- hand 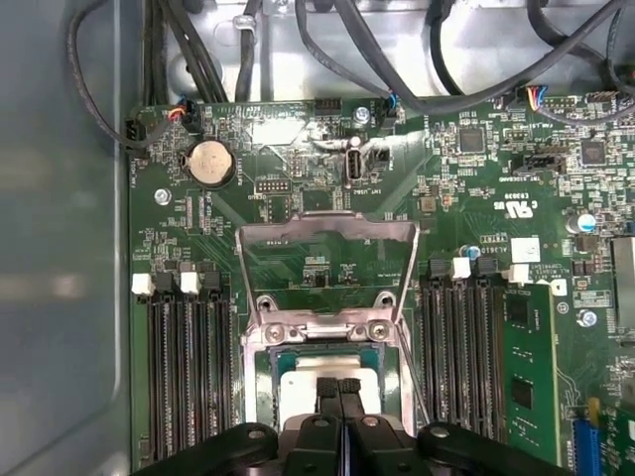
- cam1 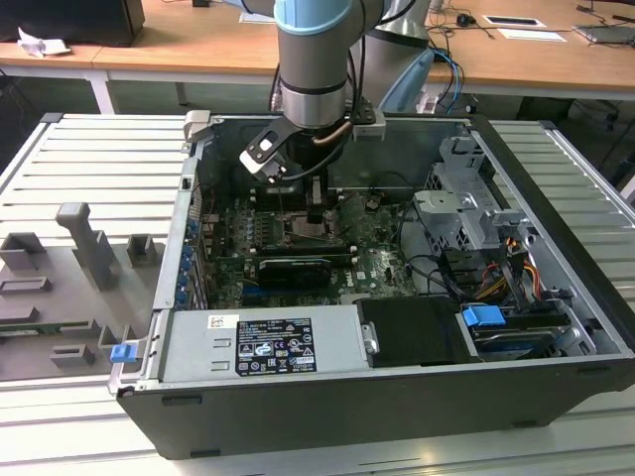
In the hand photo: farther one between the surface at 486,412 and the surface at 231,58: The surface at 231,58.
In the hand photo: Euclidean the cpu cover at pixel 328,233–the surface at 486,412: 108 millimetres.
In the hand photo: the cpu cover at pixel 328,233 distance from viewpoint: 181 millimetres.
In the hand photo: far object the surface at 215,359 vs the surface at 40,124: The surface at 215,359.
